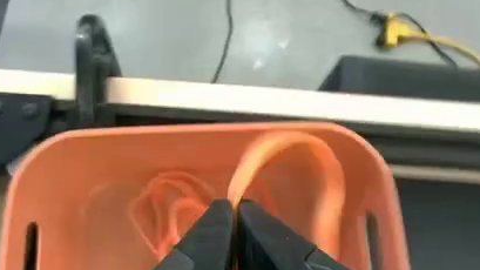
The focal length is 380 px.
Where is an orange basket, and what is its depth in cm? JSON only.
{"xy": [114, 188], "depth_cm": 20.1}
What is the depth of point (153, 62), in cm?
114.4
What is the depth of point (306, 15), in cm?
117.8
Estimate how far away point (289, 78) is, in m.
1.13
